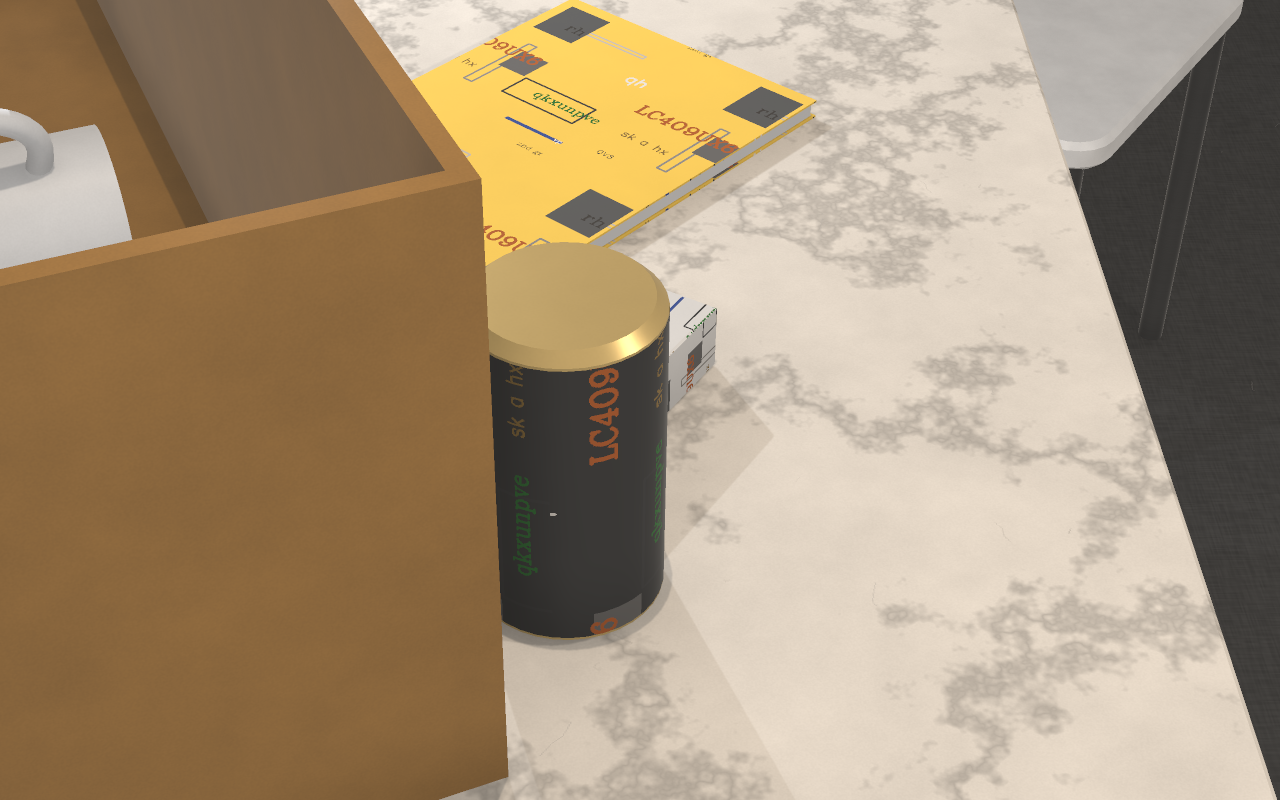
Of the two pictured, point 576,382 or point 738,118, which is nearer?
point 576,382

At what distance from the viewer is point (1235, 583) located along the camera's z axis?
2072 millimetres

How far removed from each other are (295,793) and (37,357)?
0.18m

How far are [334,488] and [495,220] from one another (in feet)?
1.13

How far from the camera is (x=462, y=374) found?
0.53 meters

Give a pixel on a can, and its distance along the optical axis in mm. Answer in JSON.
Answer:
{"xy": [578, 436], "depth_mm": 619}

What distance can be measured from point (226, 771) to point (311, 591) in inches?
2.64

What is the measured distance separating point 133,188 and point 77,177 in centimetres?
11.7

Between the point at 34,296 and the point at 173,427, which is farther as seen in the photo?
the point at 173,427

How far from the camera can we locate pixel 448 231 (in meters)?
0.50

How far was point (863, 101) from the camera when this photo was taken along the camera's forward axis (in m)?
0.96

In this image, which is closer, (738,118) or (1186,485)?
(738,118)

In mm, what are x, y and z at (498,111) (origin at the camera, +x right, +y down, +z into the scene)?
(-66, -134, 934)

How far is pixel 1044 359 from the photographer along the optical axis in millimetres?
804

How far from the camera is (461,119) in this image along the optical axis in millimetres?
928

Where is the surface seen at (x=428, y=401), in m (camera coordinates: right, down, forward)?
(-0.056, 0.000, 0.529)

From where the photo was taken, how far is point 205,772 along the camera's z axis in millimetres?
575

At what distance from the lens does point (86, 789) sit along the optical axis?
55.9cm
